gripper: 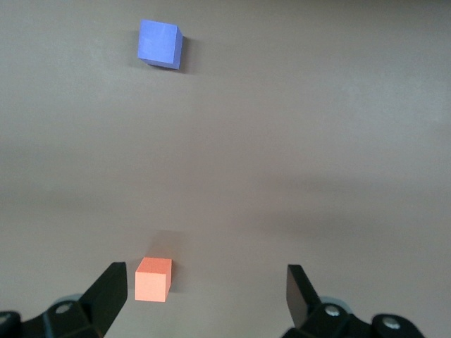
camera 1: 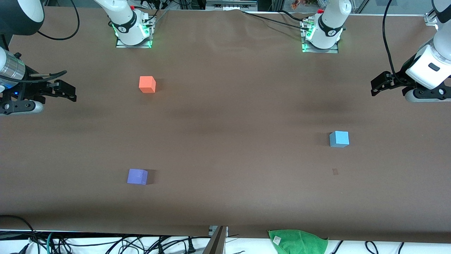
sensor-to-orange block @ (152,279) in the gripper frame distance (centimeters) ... 54
